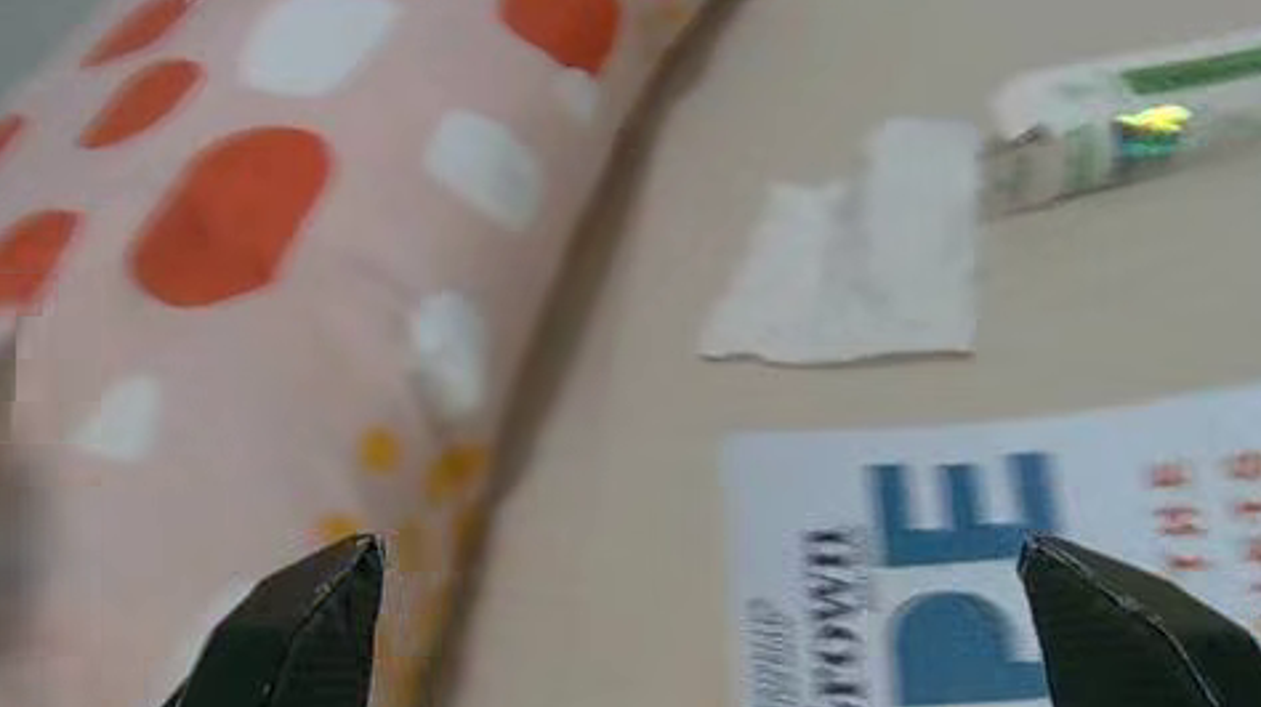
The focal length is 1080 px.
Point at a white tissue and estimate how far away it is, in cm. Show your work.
Pixel: (857, 269)
Opposite edges: (751, 238), (975, 245)
Span in pixels = sqrt((975 - 751)^2 + (245 - 238)^2) = 224 px
Real span ≈ 8.1 cm
Depth = focal length * real span / span in pixels = 1080 * 8.1 / 224 = 39.1 cm
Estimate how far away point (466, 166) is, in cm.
34.1
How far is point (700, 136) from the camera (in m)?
0.468
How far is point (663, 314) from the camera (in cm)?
39.8
